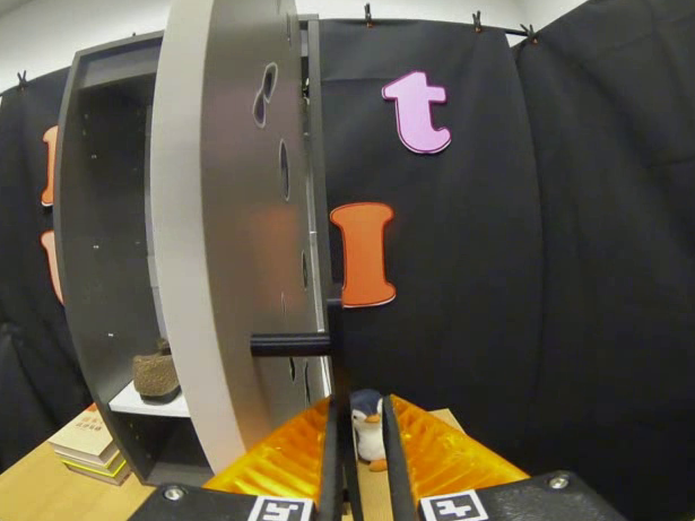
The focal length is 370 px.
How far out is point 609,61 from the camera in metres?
0.46

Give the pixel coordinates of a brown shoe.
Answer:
(155, 375)

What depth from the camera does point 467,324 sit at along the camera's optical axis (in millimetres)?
718

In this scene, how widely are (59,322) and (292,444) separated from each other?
3.481ft

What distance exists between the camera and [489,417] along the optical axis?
2.470 ft

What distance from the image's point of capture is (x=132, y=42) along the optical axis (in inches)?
10.96

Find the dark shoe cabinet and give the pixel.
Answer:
(101, 199)

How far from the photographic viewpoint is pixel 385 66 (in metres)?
0.64

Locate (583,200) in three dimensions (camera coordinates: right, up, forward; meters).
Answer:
(0.463, 0.130, 0.612)

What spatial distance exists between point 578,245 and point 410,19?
65.3 centimetres

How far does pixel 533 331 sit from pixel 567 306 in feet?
0.33

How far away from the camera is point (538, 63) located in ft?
2.04

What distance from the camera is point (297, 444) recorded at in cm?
10.0

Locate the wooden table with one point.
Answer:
(57, 504)

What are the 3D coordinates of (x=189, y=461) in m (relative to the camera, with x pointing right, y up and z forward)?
(-0.260, -0.382, 0.484)

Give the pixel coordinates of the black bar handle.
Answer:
(289, 344)

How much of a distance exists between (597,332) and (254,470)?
0.76 m

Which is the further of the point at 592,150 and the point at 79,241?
the point at 592,150

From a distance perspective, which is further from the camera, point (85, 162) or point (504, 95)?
point (504, 95)

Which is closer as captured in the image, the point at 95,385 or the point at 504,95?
the point at 95,385

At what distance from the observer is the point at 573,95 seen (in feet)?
1.87

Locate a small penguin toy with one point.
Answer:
(367, 430)
